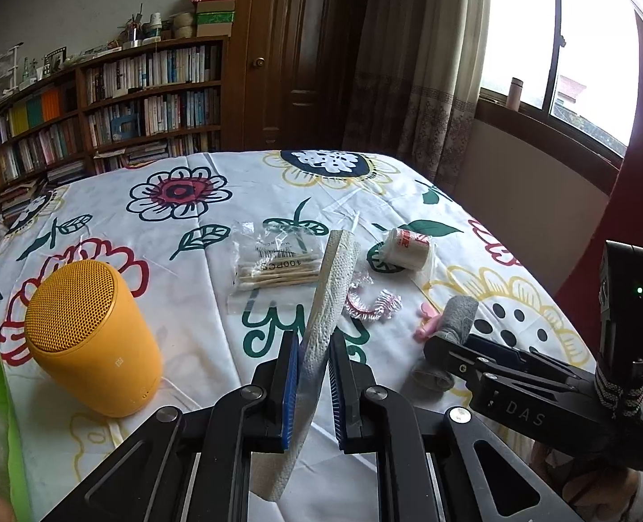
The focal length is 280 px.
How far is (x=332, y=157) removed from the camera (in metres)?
0.470

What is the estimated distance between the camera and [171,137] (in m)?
1.224

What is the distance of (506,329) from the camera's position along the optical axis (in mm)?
225

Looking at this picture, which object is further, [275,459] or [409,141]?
[409,141]

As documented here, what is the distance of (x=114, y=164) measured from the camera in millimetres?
1133

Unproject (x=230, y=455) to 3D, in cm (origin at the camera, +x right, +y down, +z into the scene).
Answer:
(-2.1, 4.6, 5.1)

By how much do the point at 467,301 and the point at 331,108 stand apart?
5.871ft

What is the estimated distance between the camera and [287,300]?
221 millimetres

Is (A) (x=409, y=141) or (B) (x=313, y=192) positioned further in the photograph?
(A) (x=409, y=141)

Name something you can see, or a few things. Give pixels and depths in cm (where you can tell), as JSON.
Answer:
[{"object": "yellow mesh-topped speaker", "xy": [91, 335]}, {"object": "folded white paper towel", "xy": [330, 297], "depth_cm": 12.9}, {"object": "bookshelf", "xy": [131, 103], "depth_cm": 101.0}]

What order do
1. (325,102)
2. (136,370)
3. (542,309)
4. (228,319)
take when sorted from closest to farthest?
(136,370)
(228,319)
(542,309)
(325,102)

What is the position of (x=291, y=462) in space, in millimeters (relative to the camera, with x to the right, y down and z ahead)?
(-12, 83, 91)

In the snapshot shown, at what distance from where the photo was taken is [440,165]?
120.6cm

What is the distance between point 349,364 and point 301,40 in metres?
1.845

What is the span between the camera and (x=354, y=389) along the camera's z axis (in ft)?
0.269

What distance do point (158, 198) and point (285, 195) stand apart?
17.2 centimetres

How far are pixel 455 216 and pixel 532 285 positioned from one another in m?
0.161

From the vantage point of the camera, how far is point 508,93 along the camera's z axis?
0.835m
